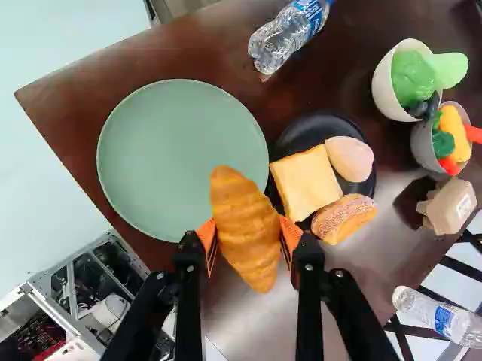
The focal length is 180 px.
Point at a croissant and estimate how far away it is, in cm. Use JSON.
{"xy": [246, 221], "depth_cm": 16.0}
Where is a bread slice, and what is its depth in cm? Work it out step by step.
Position in the image: (305, 180)
Edge pixels: (295, 154), (316, 209)
Size in the image = √((316 − 295)² + (209 − 154)²) = 59 px
Actual size ≈ 10.8 cm
Distance = focal length × actual size ÷ size in the image = 180 × 10.8 ÷ 59 = 32.9 cm
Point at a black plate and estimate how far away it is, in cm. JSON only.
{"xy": [313, 128], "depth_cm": 35.7}
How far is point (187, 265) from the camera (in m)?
0.122
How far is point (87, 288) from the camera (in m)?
0.591
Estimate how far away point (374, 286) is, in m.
0.431
